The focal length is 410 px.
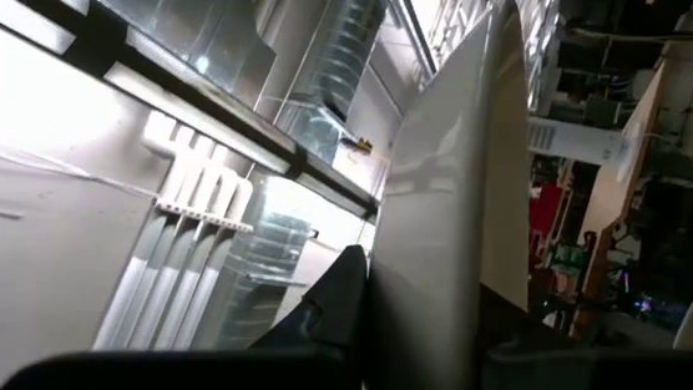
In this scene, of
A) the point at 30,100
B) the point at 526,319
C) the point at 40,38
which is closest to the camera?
the point at 526,319

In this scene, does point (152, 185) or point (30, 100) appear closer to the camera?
point (30, 100)

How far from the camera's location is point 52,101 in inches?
71.44

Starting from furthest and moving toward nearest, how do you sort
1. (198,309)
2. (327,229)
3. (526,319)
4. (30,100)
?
(327,229), (198,309), (30,100), (526,319)

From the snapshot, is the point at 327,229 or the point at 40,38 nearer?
the point at 40,38

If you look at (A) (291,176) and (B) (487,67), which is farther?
(A) (291,176)

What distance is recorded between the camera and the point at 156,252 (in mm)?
1944

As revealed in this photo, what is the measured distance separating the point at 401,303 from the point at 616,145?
7.215ft

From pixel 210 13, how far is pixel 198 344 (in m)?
1.808

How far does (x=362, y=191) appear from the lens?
302.2 centimetres

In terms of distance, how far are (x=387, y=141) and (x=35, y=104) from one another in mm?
3212

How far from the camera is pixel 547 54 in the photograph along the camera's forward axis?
4735mm

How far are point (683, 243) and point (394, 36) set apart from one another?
9.797 ft

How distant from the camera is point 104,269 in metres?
2.194

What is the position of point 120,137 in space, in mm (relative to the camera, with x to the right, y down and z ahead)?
(-1176, -298, 2112)

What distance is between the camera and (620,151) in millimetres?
1859

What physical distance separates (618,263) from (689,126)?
6.906 feet

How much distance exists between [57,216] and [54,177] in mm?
190

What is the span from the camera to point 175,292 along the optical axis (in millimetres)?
2129

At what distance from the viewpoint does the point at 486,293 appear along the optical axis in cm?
7.5

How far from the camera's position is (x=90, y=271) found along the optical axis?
6.990ft

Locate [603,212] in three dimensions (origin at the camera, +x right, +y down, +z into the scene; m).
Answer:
(1.352, 0.091, 2.086)

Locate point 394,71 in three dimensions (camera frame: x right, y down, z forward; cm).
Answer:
(51.4, -131.8, 430.1)
